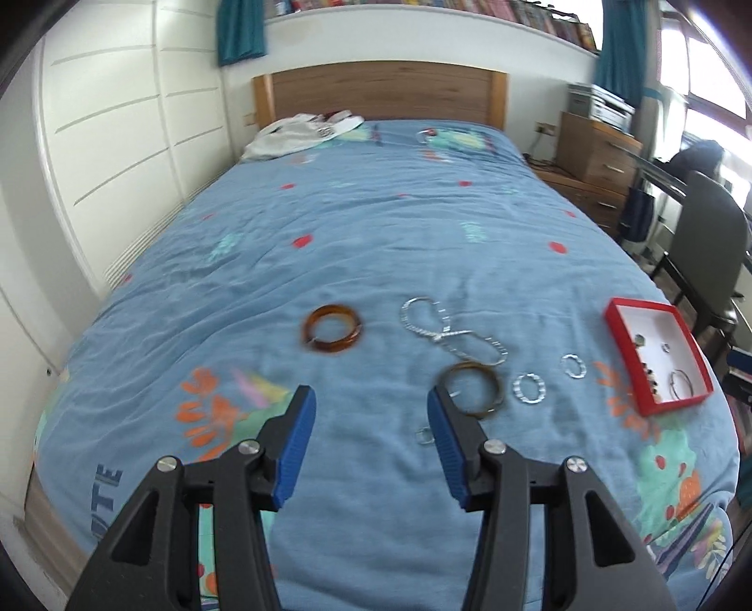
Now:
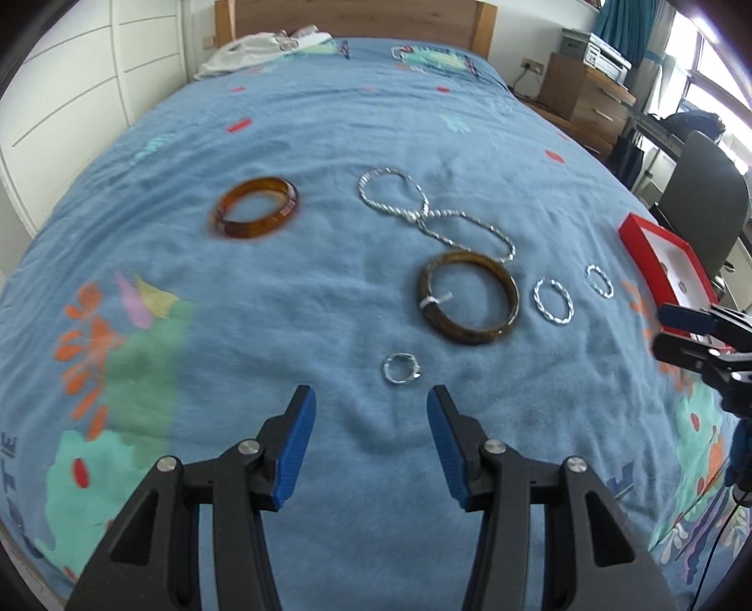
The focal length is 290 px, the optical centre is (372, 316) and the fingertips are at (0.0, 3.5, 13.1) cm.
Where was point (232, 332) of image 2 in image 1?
[329, 415]
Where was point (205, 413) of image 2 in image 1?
[313, 461]
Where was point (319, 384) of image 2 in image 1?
[380, 443]
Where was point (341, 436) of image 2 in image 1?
[392, 472]
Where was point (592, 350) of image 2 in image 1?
[556, 419]
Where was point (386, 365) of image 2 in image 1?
[418, 433]
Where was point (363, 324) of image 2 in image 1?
[406, 410]
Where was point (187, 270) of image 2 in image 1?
[292, 372]
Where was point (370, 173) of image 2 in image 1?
[408, 301]
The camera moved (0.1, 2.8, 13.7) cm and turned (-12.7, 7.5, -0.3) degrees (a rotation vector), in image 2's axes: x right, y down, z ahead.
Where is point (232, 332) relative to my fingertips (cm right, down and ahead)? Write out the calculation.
In image 1: (329, 415)
Lens distortion: too large to triangulate
Depth ≈ 16.5 cm
Right of the camera ≈ -8.7 cm
Down from the camera ≈ 1.0 cm
Offset = (right, down, depth) − fingertips = (-8.7, 1.0, 16.5) − (0.0, 3.5, 13.1) = (-8.7, -2.5, 3.4) cm
If I closed now, would that point be between the fingertips? no
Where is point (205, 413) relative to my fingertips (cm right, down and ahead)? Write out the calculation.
In image 1: (313, 461)
Lens distortion: too large to triangulate
Depth ≈ 14.1 cm
Right of the camera ≈ -9.7 cm
Down from the camera ≈ 5.6 cm
Offset = (right, down, depth) − fingertips = (-9.7, 5.6, 14.1) − (0.0, 3.5, 13.1) = (-9.7, 2.1, 1.0) cm
If I closed now, would that point be between the fingertips? no
